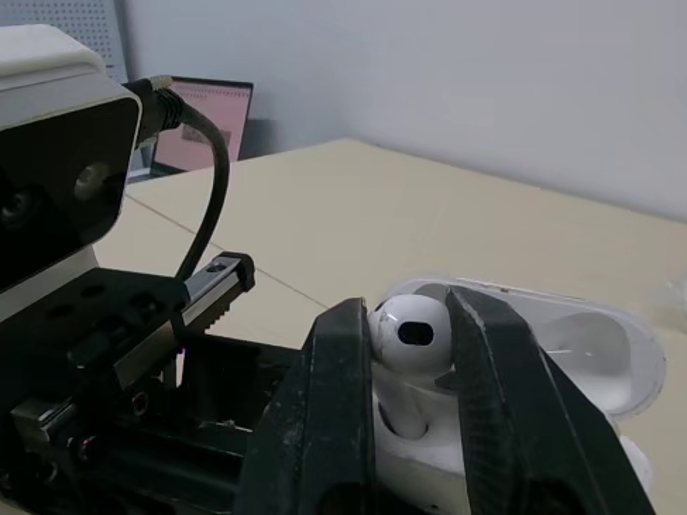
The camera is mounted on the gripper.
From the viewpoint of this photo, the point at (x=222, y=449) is 116 millimeters away.
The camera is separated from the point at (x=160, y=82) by 139 millimeters.
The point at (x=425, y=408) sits 92 millimeters from the camera.
